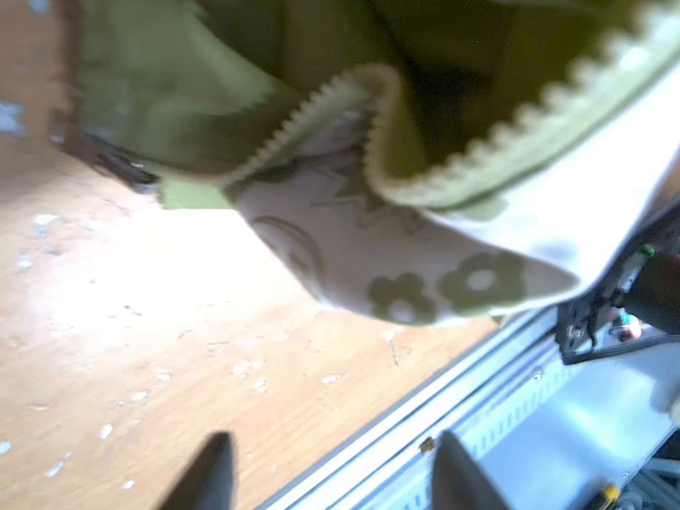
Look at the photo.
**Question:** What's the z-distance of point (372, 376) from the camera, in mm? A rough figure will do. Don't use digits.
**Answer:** Two hundred sixty-one millimetres.

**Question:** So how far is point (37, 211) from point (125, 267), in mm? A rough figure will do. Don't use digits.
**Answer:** Thirty-four millimetres.

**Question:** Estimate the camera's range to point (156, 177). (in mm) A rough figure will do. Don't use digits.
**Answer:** One hundred forty-one millimetres.

